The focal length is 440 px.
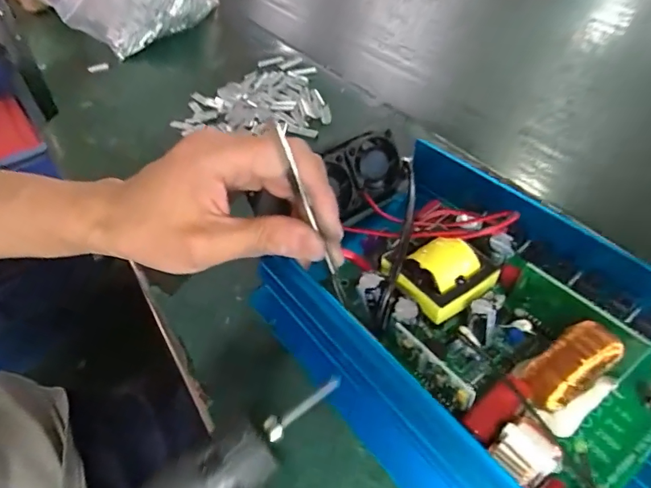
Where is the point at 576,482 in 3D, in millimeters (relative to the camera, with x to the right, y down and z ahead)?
(103, 99, 192)

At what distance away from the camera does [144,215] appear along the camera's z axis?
0.221 metres

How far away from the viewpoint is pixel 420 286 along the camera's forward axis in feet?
0.760

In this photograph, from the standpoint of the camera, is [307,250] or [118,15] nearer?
[307,250]

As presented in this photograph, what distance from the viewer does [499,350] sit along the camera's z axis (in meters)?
0.236

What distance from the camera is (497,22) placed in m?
1.019

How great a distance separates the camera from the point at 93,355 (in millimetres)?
837

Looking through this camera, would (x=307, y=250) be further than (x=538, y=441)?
Yes

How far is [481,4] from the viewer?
0.988 meters

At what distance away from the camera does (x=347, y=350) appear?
22.4 cm

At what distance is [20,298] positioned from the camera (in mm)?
786

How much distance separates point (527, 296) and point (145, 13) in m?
0.557

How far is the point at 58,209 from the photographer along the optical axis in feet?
0.805

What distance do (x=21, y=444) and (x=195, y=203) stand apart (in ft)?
0.799

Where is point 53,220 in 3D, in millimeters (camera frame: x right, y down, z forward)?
(-159, -14, 243)

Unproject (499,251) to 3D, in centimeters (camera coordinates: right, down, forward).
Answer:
(9.4, 0.4, 24.9)

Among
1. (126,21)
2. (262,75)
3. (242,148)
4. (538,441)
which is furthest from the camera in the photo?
(126,21)

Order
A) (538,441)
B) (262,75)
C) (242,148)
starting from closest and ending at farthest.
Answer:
(538,441)
(242,148)
(262,75)

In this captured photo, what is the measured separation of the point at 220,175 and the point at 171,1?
0.451 m

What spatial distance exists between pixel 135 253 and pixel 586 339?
21.5 centimetres

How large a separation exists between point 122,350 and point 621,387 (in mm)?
845

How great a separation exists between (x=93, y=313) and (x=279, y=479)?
758 millimetres

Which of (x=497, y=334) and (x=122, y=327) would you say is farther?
(x=122, y=327)
